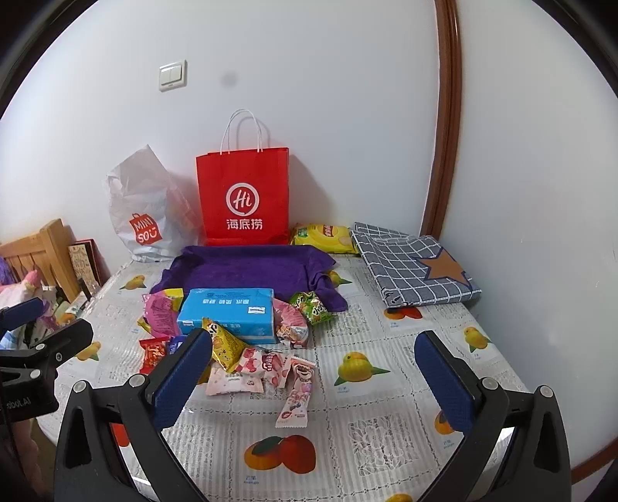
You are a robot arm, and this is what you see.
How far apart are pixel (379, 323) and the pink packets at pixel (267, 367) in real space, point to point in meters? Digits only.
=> 0.219
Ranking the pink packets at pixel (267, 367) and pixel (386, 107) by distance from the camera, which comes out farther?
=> pixel (386, 107)
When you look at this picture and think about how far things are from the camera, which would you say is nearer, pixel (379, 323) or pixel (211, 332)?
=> pixel (211, 332)
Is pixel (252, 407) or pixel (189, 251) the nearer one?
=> pixel (252, 407)
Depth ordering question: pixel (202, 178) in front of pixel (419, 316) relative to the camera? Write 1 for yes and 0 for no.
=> 0
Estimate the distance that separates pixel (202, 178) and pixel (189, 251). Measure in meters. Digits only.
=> 0.189
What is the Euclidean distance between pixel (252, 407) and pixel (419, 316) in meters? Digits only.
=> 0.341
